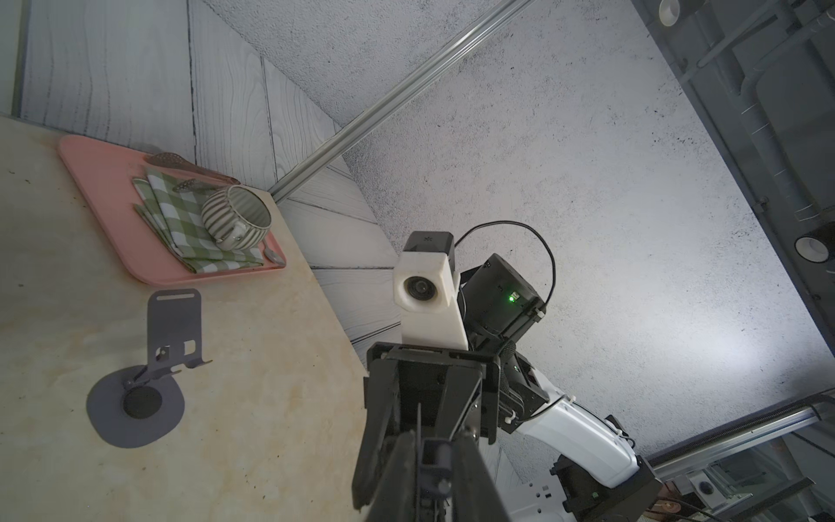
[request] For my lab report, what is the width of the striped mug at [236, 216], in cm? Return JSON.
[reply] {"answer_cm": 10.4}
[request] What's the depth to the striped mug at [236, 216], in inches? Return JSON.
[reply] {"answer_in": 19.0}
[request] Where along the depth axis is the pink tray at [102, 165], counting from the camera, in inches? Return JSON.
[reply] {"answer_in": 16.0}
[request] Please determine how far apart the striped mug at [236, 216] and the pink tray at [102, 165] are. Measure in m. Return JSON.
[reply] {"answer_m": 0.164}
